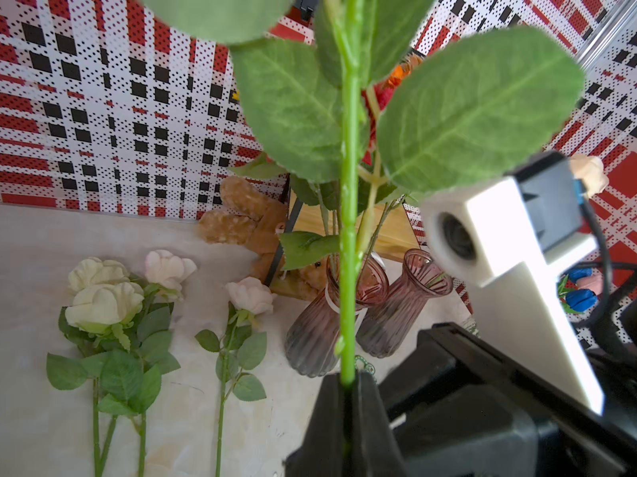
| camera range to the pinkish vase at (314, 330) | 0.422 meters |
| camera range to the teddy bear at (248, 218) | 0.575 meters |
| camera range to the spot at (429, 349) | 0.126 meters |
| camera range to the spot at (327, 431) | 0.067 meters |
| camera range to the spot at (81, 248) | 0.507 meters |
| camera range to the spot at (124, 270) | 0.477 meters |
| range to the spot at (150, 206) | 0.626 meters |
